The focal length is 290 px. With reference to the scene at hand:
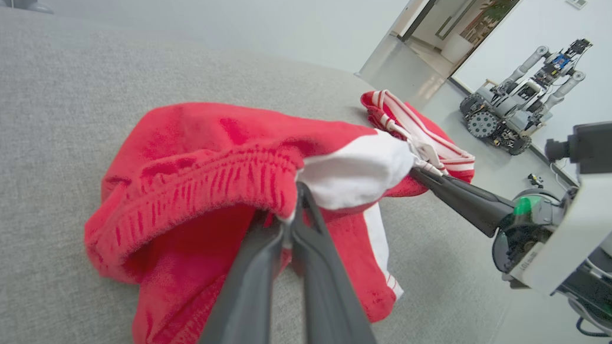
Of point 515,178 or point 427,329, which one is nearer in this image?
point 427,329

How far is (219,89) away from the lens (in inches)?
11.22

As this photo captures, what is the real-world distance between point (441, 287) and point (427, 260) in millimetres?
28

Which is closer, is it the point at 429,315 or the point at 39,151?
the point at 39,151

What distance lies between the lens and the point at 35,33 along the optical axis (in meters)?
0.209

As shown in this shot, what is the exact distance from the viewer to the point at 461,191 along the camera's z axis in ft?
0.809

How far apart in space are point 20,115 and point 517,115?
285.0 cm

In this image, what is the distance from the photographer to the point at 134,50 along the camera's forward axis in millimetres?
263

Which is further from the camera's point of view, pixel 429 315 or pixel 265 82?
pixel 265 82

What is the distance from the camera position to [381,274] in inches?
8.72

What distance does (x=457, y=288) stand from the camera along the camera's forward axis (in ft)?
0.997

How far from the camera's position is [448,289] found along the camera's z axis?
294 mm

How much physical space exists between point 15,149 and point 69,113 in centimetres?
4.4

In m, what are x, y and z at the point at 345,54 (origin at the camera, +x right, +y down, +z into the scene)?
(0.134, -0.401, 0.996)

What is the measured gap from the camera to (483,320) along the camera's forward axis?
30.2 cm

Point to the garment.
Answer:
(196,168)

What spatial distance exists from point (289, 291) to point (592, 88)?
3.790m

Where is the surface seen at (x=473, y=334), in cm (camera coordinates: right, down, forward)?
(15.8, 15.5, 27.9)
